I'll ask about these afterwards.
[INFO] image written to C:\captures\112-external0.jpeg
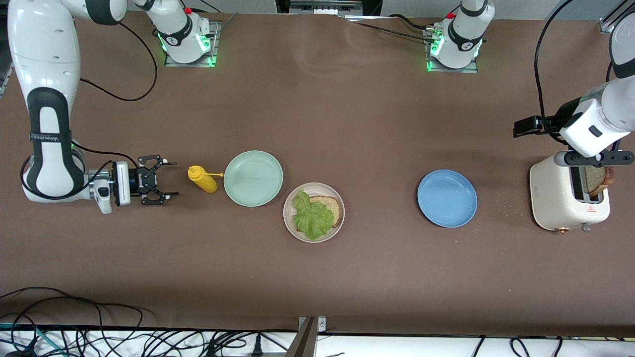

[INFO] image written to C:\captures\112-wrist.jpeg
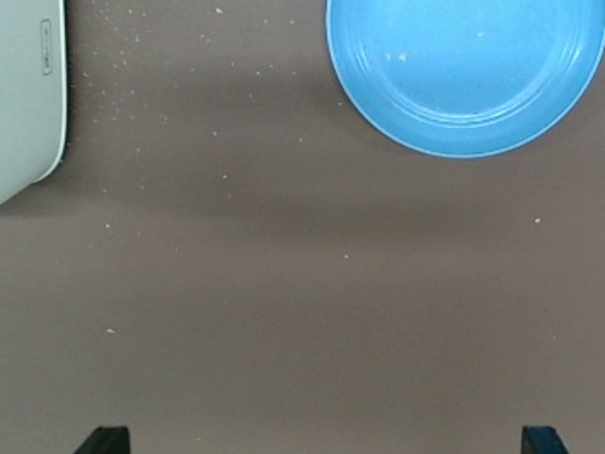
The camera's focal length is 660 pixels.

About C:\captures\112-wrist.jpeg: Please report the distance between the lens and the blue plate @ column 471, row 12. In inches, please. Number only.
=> 18.1
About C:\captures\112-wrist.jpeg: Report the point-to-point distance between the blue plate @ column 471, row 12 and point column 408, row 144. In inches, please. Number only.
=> 4.2
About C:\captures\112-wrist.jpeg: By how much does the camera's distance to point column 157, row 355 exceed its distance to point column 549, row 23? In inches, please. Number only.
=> 6.3
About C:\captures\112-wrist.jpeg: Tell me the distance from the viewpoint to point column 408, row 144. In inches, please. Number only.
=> 19.2
